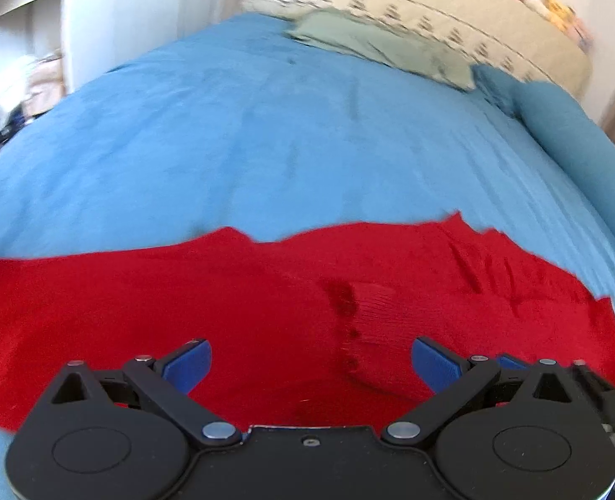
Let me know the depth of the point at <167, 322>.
about 169 millimeters

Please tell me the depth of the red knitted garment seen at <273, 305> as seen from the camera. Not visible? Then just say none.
about 194 millimeters

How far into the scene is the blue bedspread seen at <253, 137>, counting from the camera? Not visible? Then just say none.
about 339 millimeters

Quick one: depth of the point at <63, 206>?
about 209 millimeters

